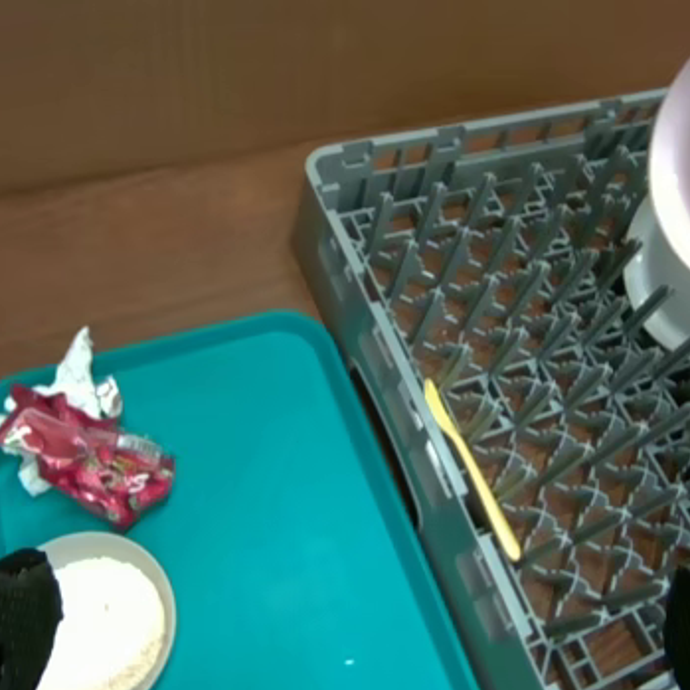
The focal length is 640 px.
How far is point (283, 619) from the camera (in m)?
0.469
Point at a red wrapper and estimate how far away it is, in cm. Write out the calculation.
Position in the image: (105, 465)
Edge pixels: (14, 409), (159, 500)
Size in pixels = sqrt((159 - 14)^2 + (500 - 409)^2) = 171 px
Real size ≈ 11.8 cm
Depth = focal length * real size / size in pixels = 640 * 11.8 / 171 = 44.2 cm
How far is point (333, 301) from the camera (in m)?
0.570
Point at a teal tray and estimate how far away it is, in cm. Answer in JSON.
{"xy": [315, 629], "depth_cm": 46.9}
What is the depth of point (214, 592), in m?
0.471
